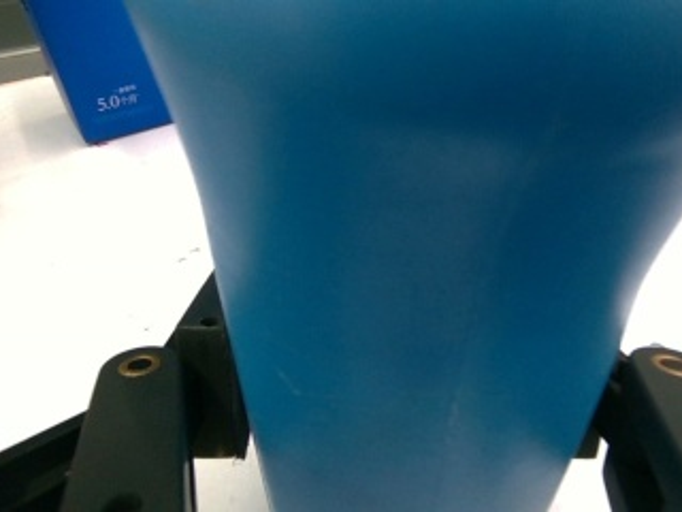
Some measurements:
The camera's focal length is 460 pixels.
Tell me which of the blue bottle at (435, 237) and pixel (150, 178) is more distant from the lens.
Pixel (150, 178).
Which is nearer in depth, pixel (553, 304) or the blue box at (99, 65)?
Pixel (553, 304).
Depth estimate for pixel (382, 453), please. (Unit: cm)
6.5 centimeters.
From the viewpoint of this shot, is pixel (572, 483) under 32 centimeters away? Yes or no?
Yes.
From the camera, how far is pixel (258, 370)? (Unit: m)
0.064 meters.
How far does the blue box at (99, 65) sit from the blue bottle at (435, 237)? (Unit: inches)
15.7 inches.
